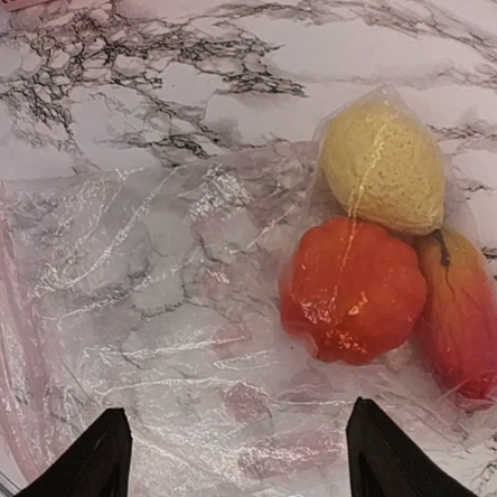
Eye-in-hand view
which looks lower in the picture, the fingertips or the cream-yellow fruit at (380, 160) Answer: the fingertips
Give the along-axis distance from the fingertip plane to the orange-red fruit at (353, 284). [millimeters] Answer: about 87mm
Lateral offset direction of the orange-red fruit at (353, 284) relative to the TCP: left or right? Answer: right
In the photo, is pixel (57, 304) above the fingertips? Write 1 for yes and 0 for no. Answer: 1
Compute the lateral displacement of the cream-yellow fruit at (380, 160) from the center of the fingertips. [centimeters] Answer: 7.5cm right
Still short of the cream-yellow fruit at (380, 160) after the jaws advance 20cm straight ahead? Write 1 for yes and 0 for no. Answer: 0
